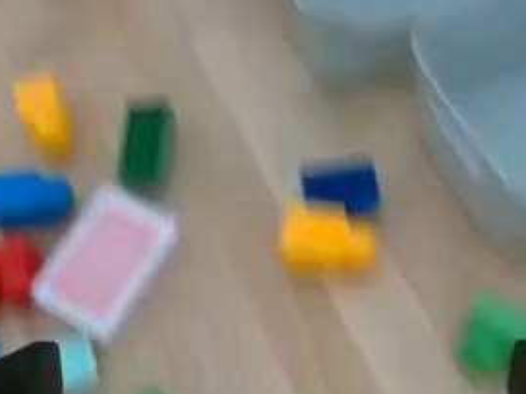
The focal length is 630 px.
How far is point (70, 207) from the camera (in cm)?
44.8
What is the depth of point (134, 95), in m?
0.491
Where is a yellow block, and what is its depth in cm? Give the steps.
Position in the image: (37, 91)
Edge pixels: (31, 79), (57, 157)
Apparent size = √((57 - 31)² + (157 - 79)²) = 82 px
Physical size ≈ 6.4 cm
Depth = focal length · physical size / apparent size = 630 · 6.4 / 82 = 49.2 cm
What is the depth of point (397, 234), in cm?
40.4
